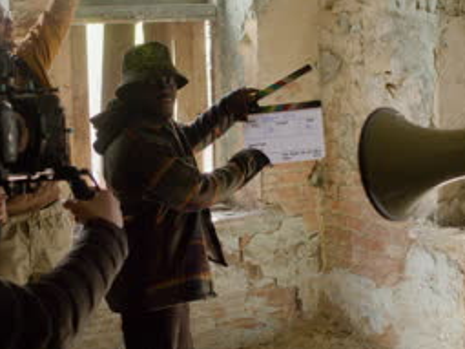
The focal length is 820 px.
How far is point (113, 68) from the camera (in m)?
3.949
